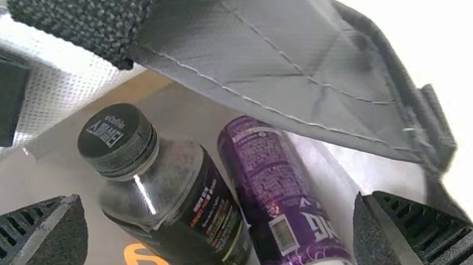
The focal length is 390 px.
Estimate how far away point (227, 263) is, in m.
0.29
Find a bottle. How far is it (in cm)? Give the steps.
Pixel: (163, 203)
Endpoints: (133, 236), (202, 146)
Apparent size = √((202 − 133)² + (236 − 146)²) = 113 px
True size ≈ 7.1 cm
Distance from the camera = focal length × true size ÷ apparent size = 390 × 7.1 ÷ 113 = 24.5 cm
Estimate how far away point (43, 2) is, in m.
0.07
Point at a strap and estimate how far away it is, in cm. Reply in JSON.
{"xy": [119, 1], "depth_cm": 7.5}
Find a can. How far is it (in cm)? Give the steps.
Pixel: (282, 203)
Endpoints: (248, 224), (313, 190)
Apparent size = √((313 − 248)² + (224 − 190)²) = 73 px
True size ≈ 5.2 cm
Distance from the camera = focal length × true size ÷ apparent size = 390 × 5.2 ÷ 73 = 27.8 cm
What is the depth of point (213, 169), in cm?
26.2
